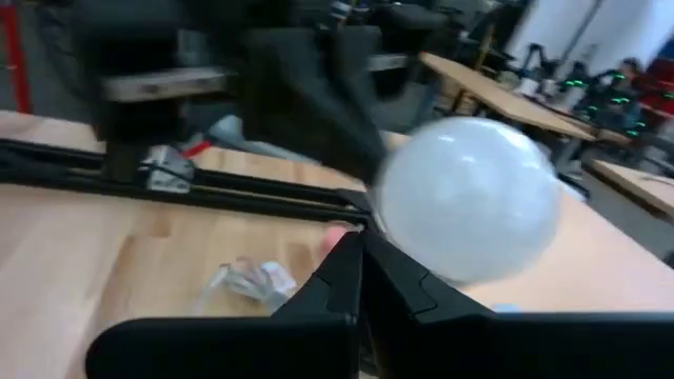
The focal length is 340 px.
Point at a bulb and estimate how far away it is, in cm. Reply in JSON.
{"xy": [467, 185], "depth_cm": 11.1}
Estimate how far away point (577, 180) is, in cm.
336.1
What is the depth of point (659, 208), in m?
1.170
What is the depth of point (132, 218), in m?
0.446
